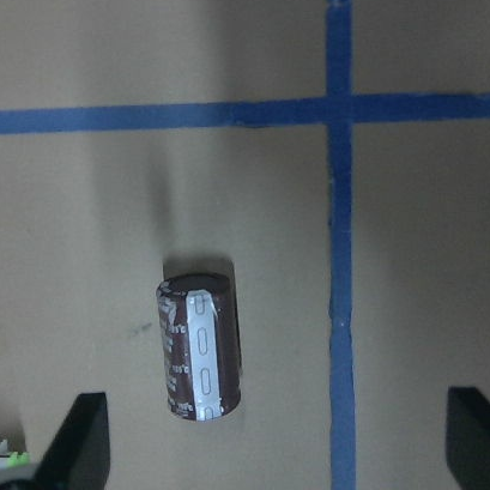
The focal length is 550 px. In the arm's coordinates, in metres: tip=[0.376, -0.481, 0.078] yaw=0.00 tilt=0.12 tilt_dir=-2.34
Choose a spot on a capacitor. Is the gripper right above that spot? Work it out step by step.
Capacitor: pixel (199, 346)
Where the gripper would land: (273, 307)
Gap right in the image ~ -0.027 m
Gap up in the image ~ -0.005 m
Image right, in the arm's axes = (cos(yaw), sin(yaw)) = (cos(0.00), sin(0.00)) = (1.000, 0.000)
Image up, in the arm's axes = (-sin(yaw), cos(yaw)) = (0.000, 1.000)
Move = gap right * image right + gap up * image up = -0.027 * (1.000, 0.000) + (-0.005) * (0.000, 1.000) = (-0.027, -0.005) m
Goal = tip + move = (0.376, -0.481) + (-0.027, -0.005) = (0.349, -0.486) m
Length of the move = sqrt((-0.027)**2 + (-0.005)**2) = 0.027 m
Lined up (within 0.02 m)? 0.027 >= 0.02, so no
